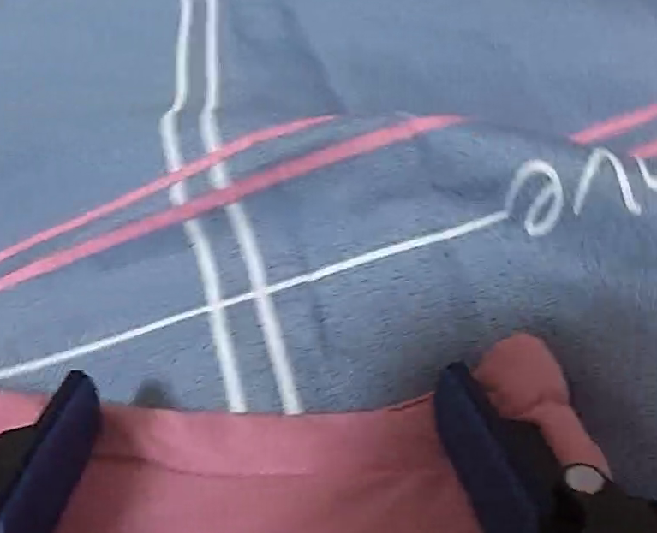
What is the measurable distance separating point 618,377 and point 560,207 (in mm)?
48

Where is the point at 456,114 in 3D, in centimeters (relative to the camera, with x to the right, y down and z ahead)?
(4.0, -4.6, 15.5)

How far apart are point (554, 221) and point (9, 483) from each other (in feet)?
0.443

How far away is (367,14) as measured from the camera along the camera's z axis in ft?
0.648

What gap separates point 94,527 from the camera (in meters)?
0.097

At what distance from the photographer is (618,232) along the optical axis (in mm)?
125

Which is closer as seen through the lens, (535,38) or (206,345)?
(206,345)

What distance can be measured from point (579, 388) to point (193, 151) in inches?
5.39

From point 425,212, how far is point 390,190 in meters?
0.013

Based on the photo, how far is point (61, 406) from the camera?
3.71 inches

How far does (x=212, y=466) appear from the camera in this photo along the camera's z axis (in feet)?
0.364

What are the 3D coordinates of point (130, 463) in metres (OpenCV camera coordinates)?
(-0.046, 0.048, 0.114)

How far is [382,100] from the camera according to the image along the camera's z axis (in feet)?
0.546

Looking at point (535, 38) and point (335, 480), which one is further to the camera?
point (535, 38)

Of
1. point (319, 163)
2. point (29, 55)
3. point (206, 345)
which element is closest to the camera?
point (206, 345)

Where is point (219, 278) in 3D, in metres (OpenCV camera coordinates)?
(-0.029, 0.003, 0.141)

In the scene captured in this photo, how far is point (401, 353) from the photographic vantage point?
12.2cm

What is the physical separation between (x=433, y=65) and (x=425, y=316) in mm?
95

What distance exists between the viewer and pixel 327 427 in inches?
4.41

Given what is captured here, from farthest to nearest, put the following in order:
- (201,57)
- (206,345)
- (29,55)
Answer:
(29,55)
(201,57)
(206,345)

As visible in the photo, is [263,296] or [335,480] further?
[263,296]

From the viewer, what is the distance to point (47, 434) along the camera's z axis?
85 millimetres

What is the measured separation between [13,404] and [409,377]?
0.344ft
